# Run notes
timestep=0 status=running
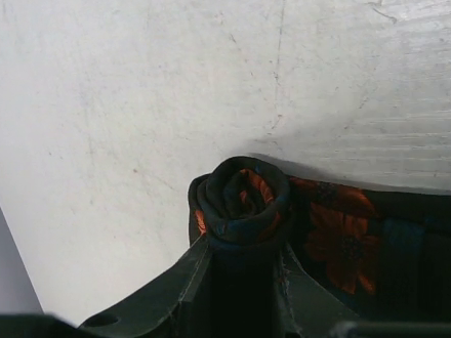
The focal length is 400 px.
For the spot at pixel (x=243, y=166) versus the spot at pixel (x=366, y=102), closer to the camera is the spot at pixel (x=366, y=102).
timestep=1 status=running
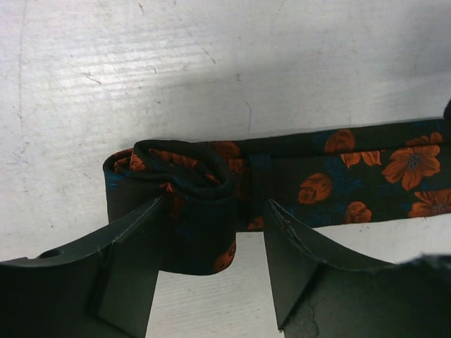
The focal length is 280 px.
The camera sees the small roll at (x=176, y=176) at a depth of 13.9 centimeters.
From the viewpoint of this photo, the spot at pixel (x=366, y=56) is 17.3 centimeters away.
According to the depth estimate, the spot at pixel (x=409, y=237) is 21.9 centimeters from the camera.
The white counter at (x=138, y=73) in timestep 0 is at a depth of 21.5 centimeters.
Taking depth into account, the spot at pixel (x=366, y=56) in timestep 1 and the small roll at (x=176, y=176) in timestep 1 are 14.0 centimeters apart.
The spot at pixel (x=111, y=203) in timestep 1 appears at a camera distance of 14.7 centimeters.
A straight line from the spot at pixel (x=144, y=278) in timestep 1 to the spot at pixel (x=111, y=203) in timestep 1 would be 5.4 centimeters long.
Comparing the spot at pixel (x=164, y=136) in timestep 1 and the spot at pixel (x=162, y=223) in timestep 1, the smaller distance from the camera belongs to the spot at pixel (x=162, y=223) in timestep 1.
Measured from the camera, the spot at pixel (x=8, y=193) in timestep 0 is 43.3 centimeters away.
